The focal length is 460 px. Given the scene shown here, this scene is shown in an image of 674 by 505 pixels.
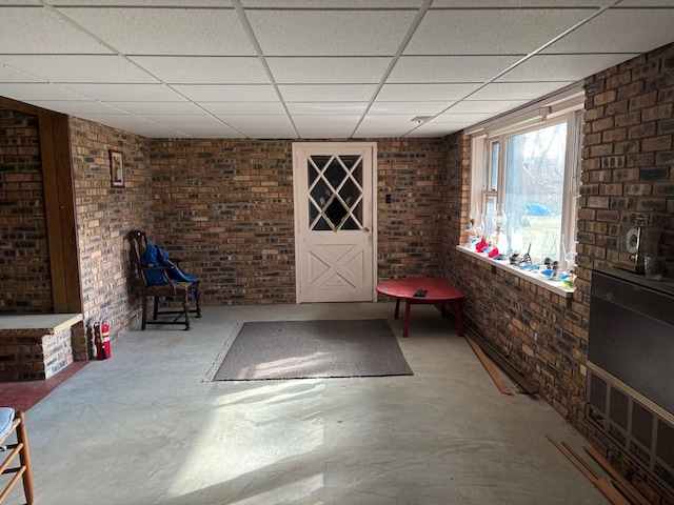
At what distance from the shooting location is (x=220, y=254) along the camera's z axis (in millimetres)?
6426

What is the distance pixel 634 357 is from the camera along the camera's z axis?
229cm

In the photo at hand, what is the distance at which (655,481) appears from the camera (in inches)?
88.6

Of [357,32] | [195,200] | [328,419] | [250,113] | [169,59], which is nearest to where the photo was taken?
[357,32]

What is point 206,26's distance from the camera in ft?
6.31

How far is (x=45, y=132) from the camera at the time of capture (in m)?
4.12

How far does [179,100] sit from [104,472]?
2.55m

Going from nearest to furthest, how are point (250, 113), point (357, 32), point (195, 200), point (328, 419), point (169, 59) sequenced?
point (357, 32) < point (169, 59) < point (328, 419) < point (250, 113) < point (195, 200)

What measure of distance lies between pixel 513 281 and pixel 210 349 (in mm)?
2995

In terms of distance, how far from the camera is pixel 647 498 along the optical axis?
2381mm

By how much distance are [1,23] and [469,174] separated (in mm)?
4715

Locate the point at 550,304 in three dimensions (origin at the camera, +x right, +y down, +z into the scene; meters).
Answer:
(1.57, 0.38, 3.41)

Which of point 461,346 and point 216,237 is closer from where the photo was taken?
point 461,346

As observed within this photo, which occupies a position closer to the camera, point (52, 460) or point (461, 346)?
point (52, 460)

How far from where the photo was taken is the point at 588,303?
293cm

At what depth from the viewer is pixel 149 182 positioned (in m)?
6.20

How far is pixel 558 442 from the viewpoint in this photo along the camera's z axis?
290 centimetres

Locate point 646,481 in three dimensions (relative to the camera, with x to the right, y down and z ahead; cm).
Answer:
(160, 119, 240)

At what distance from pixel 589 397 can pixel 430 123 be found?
3165mm

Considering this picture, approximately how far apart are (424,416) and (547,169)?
2.29m

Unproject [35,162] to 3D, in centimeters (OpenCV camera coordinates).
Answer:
(-272, -81, 418)

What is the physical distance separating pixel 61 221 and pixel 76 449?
7.23 ft

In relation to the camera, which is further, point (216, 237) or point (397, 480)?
point (216, 237)
